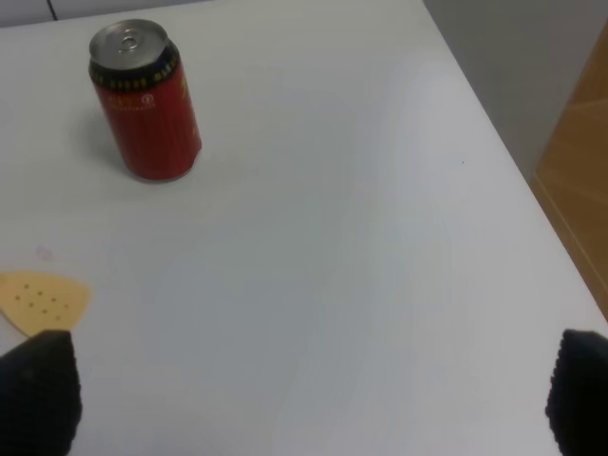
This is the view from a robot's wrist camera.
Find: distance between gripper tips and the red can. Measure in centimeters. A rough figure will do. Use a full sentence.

The gap from the gripper tips to the red can is around 33cm.

